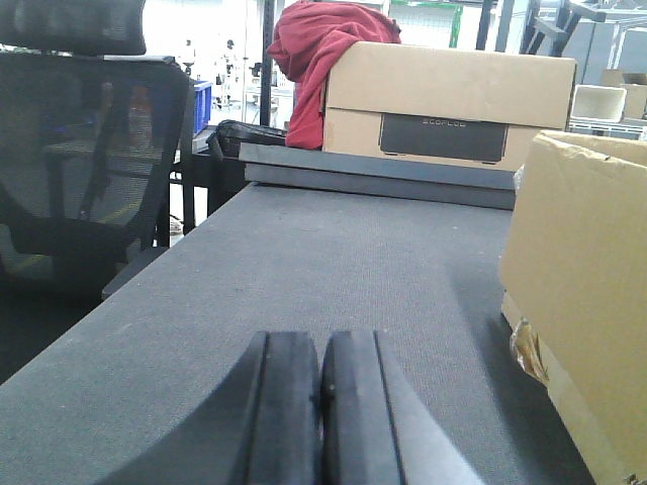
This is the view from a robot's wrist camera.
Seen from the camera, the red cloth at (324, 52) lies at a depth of 37.4 inches.
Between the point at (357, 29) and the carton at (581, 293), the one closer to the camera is the carton at (581, 293).
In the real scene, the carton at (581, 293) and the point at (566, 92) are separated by 29.1 inches, point to point.
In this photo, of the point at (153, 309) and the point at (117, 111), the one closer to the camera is the point at (153, 309).
